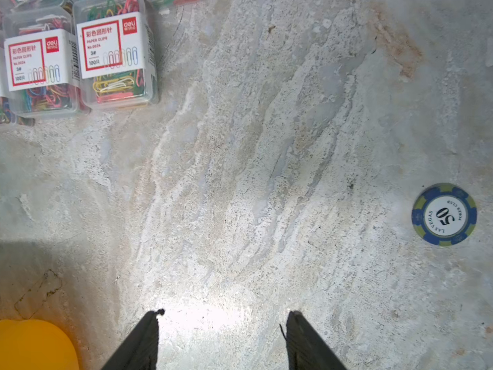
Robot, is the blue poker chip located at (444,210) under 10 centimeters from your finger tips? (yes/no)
No.
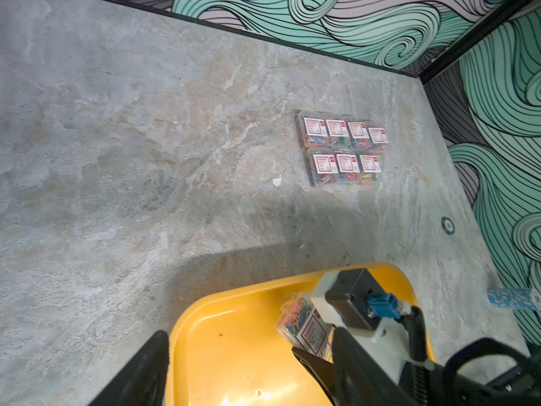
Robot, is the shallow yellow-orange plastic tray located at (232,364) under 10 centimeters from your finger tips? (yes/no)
No.
